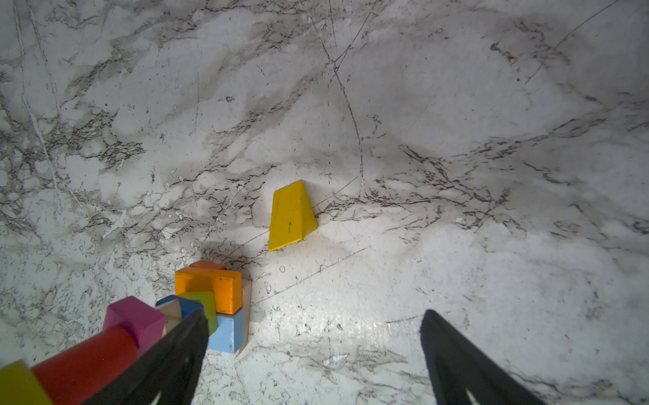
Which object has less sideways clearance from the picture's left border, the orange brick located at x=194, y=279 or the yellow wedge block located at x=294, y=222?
The orange brick.
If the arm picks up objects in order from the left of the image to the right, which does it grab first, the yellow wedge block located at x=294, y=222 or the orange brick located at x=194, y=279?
The orange brick.
